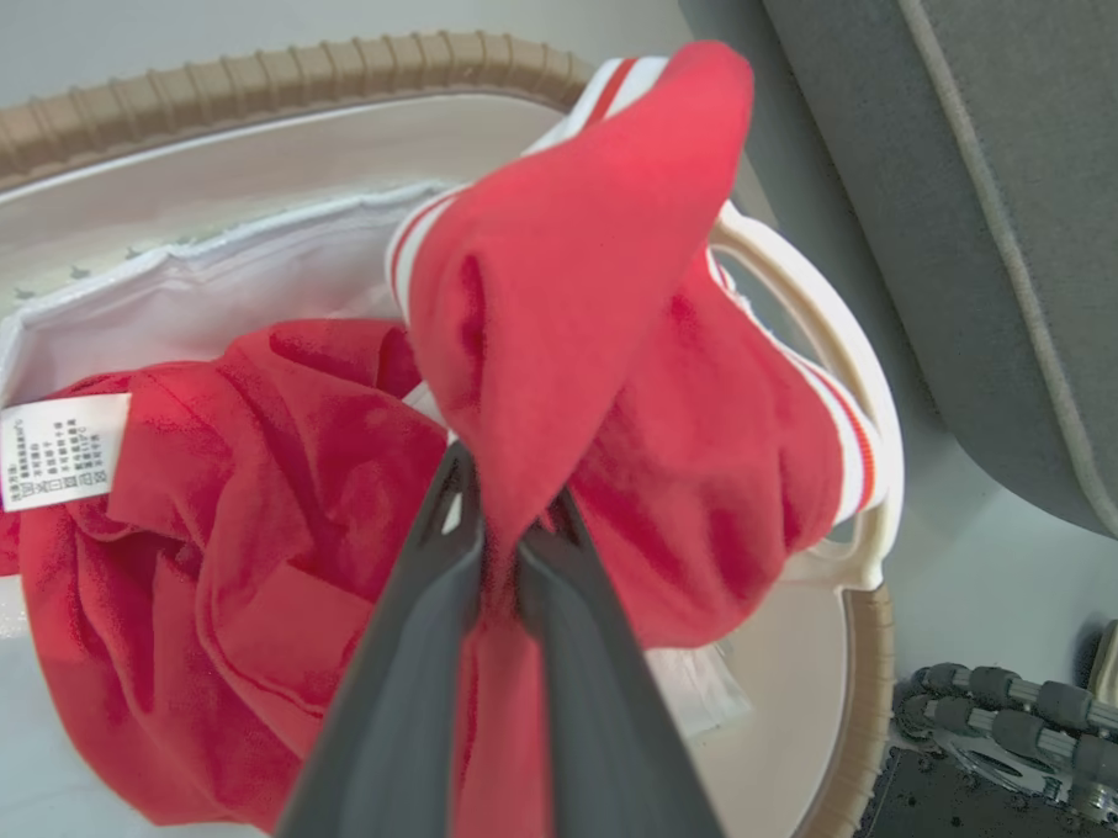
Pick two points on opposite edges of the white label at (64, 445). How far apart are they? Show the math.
Actual size ≈ 2.8 cm
Edge pixels: (60, 400), (71, 500)
Size in the image = √((71 − 60)² + (500 − 400)²) = 101 px
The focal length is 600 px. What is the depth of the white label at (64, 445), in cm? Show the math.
Distance = focal length × actual size / size in the image = 600 × 2.8 / 101 = 16.6 cm
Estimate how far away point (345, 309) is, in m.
0.201
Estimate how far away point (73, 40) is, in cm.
23.7
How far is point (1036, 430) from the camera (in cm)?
32.0
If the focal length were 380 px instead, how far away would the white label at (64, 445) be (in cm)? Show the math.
Distance = focal length × actual size / size in the image = 380 × 2.8 / 101 = 10.5 cm
